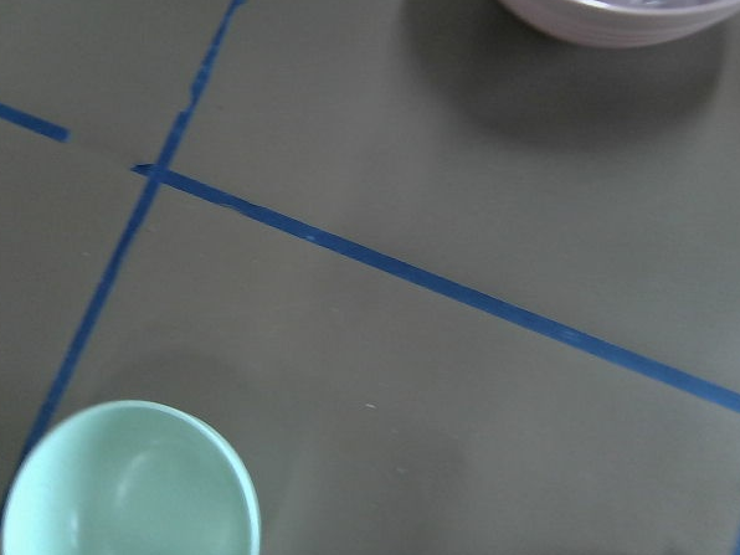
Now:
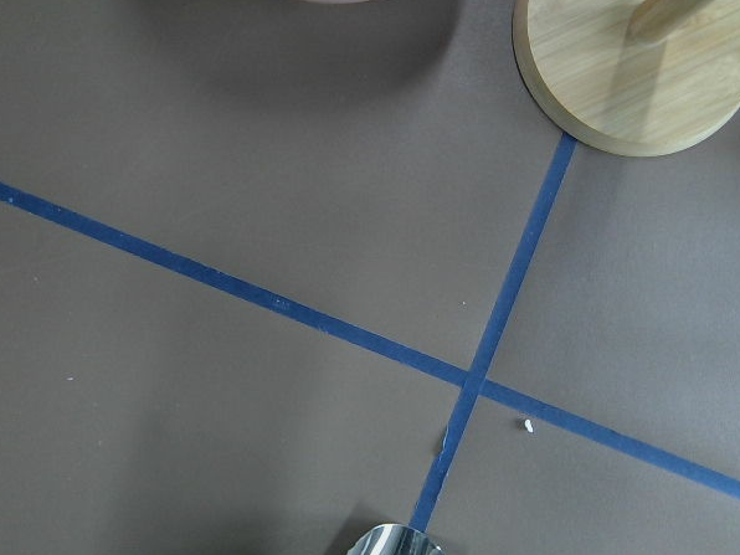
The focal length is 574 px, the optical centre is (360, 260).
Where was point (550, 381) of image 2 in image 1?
out of view
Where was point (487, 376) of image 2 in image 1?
out of view
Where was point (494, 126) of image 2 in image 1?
out of view
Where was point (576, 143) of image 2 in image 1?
out of view
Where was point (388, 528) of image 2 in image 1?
out of view
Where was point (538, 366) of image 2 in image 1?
out of view
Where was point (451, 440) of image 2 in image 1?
out of view
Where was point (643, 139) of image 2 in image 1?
out of view
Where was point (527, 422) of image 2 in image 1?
out of view
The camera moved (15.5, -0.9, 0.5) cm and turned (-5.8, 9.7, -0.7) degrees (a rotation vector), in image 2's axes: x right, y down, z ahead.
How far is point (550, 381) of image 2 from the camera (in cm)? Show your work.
In image 1: out of view, so can't triangulate
Depth by eye ≈ 33.8 cm
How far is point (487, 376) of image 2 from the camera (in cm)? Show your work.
In image 1: out of view, so can't triangulate
Depth by eye ≈ 33.6 cm
